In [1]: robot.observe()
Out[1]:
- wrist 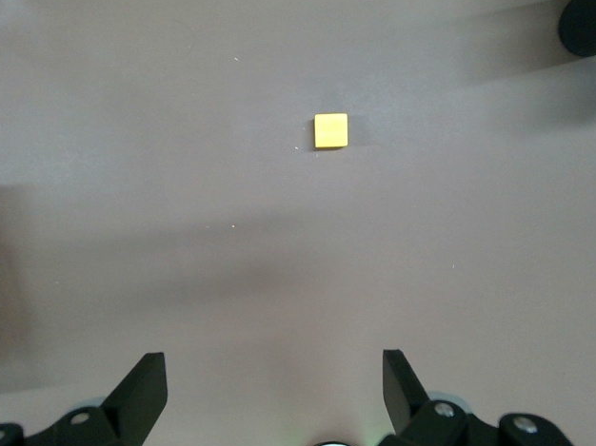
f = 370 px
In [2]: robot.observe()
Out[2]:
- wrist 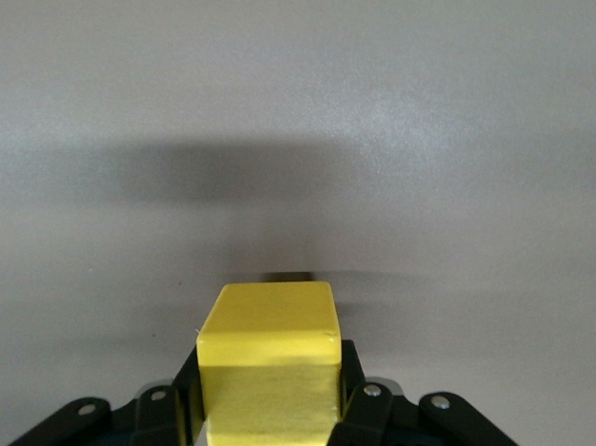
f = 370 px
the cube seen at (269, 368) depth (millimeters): 132
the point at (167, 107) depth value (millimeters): 172
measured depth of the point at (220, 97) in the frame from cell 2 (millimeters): 171
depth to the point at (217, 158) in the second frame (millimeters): 176
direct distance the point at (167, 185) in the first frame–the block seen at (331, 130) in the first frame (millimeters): 291
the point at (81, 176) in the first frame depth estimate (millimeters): 633
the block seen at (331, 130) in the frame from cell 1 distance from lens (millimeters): 575
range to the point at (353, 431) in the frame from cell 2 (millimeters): 88
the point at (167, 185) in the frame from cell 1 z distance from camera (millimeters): 632
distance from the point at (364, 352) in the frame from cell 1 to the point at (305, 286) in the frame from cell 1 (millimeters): 168
